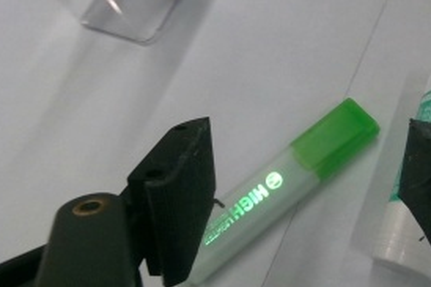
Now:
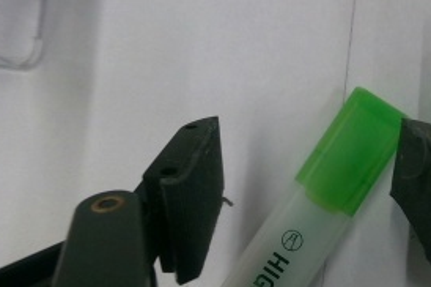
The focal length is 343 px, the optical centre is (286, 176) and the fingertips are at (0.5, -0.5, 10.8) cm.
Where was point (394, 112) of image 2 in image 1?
[367, 117]
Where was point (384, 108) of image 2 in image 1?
[362, 113]
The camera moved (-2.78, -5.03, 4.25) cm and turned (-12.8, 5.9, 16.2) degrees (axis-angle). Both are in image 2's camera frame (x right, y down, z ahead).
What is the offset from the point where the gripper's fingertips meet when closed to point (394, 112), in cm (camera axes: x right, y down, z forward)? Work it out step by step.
Same point in image 1: (367, 117)
Lens distortion: small
With the camera's turn undone = (367, 117) rotated by (12.8, -5.9, -16.2) degrees = (303, 19)
Parallax in y = 19 - 112 = -93 px
Pixels from centre = 19 - 176 = -157 px
Depth = (focal length × move down - pixels from centre × move ahead) / parallax = (343 × (-5.03) - (-157) × 4.25) / (-93) = (-1725.29 - (-667.25)) / (-93) = -1058.04 / (-93) = 11.4 cm
Right of the camera = (x - centre x) × depth / focal length = (394 - 286) × 11.4 / 343 = 3.6 cm
Down from the camera = (y - centre y) × depth / focal length = (112 - 176) × 11.4 / 343 = -2.1 cm
From the fingertips = (right, down, depth) - fingertips = (3.6, -2.1, 11.4) - (0.5, -0.5, 10.8) = (3.1, -1.6, 0.6) cm
Would closing now pinch that exact spot? maybe
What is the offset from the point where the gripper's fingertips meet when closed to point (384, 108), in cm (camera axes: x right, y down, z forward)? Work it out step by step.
Same point in image 1: (362, 113)
Lens distortion: small
With the camera's turn undone = (362, 113) rotated by (12.8, -5.9, -16.2) degrees = (297, 16)
Parallax in y = 16 - 108 = -92 px
Pixels from centre = 16 - 176 = -160 px
Depth = (focal length × move down - pixels from centre × move ahead) / parallax = (343 × (-5.03) - (-160) × 4.25) / (-92) = (-1725.29 - (-680)) / (-92) = -1045.29 / (-92) = 11.4 cm
Right of the camera = (x - centre x) × depth / focal length = (384 - 286) × 11.4 / 343 = 3.3 cm
Down from the camera = (y - centre y) × depth / focal length = (108 - 176) × 11.4 / 343 = -2.3 cm
From the fingertips = (right, down, depth) - fingertips = (3.3, -2.3, 11.4) - (0.5, -0.5, 10.8) = (2.8, -1.8, 0.6) cm
Would closing now pinch that exact spot? maybe
